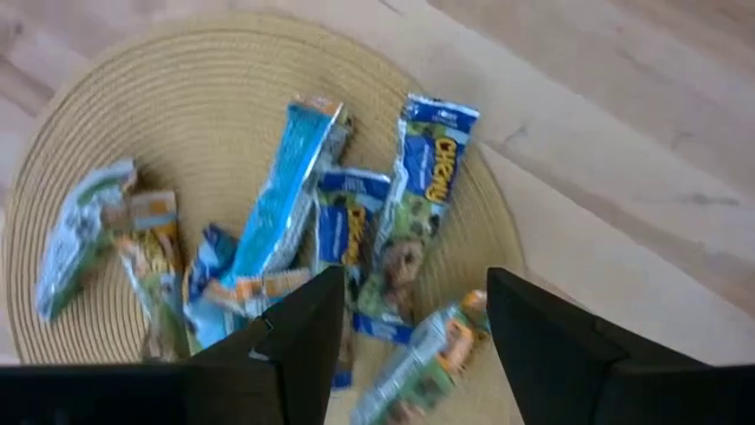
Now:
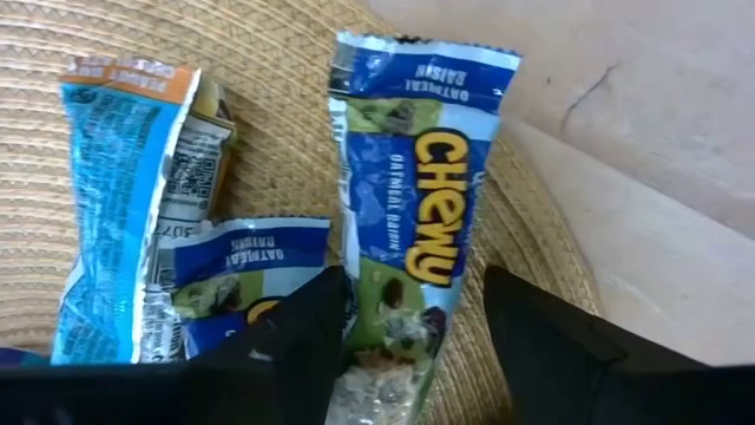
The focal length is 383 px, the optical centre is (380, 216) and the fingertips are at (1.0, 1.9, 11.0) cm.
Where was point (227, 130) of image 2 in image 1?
[348, 131]
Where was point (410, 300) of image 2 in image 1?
[424, 211]
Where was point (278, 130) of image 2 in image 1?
[370, 133]
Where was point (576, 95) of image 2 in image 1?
[508, 134]
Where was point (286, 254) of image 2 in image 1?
[367, 190]
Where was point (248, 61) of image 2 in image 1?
[361, 102]
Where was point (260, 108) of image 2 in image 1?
[364, 123]
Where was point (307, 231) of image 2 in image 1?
[378, 182]
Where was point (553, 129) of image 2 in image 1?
[498, 149]
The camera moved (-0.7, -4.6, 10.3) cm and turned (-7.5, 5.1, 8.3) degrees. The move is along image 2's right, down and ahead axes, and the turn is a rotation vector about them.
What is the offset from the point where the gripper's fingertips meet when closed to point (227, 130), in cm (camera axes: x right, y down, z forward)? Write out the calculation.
Same point in image 1: (348, 131)
Lens distortion: small
With the camera's turn undone = (348, 131) rotated by (7.5, -5.1, -8.3) degrees = (295, 84)
Parallax in x = 295 − 227 = 68 px
Pixels from centre = 295 − 380 = -85 px
Depth = (focal length × move right − pixels from centre × move ahead) ÷ parallax = (383 × (-0.7) − (-85) × 10.3) ÷ 68 = (-268.1 − (-875.5)) ÷ 68 = 607.4 ÷ 68 = 8.9 cm
Right of the camera = (x − centre x) × depth ÷ focal length = (227 − 380) × 8.9 ÷ 383 = -3.6 cm
Down from the camera = (y − centre y) × depth ÷ focal length = (130 − 216) × 8.9 ÷ 383 = -2.0 cm
From the fingertips = (right, down, depth) − fingertips = (-3.6, -2.0, 8.9) − (1.0, 1.9, 11.0) = (-4.6, -3.9, -2.1) cm
Between the fingers? no
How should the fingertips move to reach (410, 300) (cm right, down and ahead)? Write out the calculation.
Same point in image 1: (424, 211)
Lens distortion: small
With the camera's turn undone = (424, 211) rotated by (7.5, -5.1, -8.3) degrees = (385, 157)
Parallax in y = 157 − 300 = -143 px
Pixels from centre = 157 − 216 = -59 px
Depth = (focal length × move down − pixels from centre × move ahead) ÷ parallax = (383 × (-4.6) − (-59) × 10.3) ÷ (-143) = (-1761.8 − (-607.7)) ÷ (-143) = -1154.1 ÷ (-143) = 8.1 cm
Right of the camera = (x − centre x) × depth ÷ focal length = (410 − 380) × 8.1 ÷ 383 = 0.6 cm
Down from the camera = (y − centre y) × depth ÷ focal length = (300 − 216) × 8.1 ÷ 383 = 1.8 cm
From the fingertips = (right, down, depth) − fingertips = (0.6, 1.8, 8.1) − (1.0, 1.9, 11.0) = (-0.4, -0.1, -2.9) cm
Between the fingers? maybe
